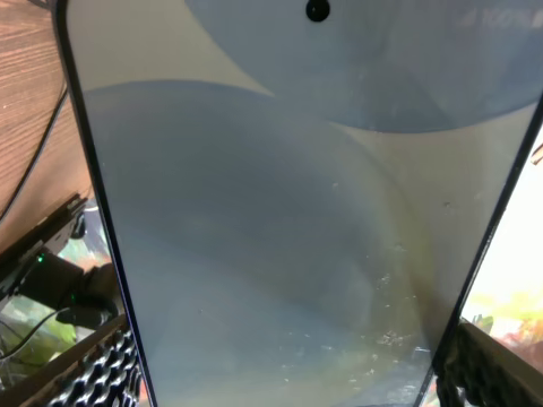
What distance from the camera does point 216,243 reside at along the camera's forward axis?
0.073 meters

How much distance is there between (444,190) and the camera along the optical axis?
0.066 meters

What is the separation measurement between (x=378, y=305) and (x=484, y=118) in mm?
42

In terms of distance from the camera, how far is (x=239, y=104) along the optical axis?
0.062 metres

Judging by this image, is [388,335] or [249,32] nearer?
[249,32]

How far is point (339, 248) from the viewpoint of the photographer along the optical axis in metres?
0.072

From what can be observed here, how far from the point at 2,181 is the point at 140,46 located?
1.302 feet

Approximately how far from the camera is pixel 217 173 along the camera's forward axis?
2.65 inches

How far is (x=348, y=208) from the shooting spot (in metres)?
0.068

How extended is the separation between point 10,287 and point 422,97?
1.737 feet

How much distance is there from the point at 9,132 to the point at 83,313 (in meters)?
0.227

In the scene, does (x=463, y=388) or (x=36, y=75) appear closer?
(x=463, y=388)

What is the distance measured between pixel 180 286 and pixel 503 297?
1.426 meters

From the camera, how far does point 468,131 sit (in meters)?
0.061

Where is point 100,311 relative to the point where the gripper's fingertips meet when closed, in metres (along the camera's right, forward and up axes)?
(-0.207, 0.349, -0.097)

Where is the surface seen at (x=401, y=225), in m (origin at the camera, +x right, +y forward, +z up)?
(0.024, 0.069, -0.004)

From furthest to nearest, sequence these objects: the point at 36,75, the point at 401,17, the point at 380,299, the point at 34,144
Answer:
the point at 34,144 > the point at 36,75 > the point at 380,299 > the point at 401,17

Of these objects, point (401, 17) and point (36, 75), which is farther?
point (36, 75)

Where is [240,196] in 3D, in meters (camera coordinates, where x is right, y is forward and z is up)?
(-0.006, 0.069, 0.001)

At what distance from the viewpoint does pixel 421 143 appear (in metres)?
0.062

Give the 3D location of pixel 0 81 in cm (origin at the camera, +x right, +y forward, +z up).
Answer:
(-21.2, 28.8, 9.5)

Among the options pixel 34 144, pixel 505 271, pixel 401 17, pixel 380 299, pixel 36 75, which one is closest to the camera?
pixel 401 17

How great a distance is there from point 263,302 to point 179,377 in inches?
1.28

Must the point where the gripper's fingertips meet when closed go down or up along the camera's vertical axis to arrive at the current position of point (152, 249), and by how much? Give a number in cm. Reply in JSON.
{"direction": "up", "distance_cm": 2.5}

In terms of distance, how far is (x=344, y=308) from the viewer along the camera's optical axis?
0.078 m

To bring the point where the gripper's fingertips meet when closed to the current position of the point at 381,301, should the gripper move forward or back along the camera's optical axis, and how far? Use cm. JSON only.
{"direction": "back", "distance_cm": 1.8}

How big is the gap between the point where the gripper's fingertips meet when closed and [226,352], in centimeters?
1.4
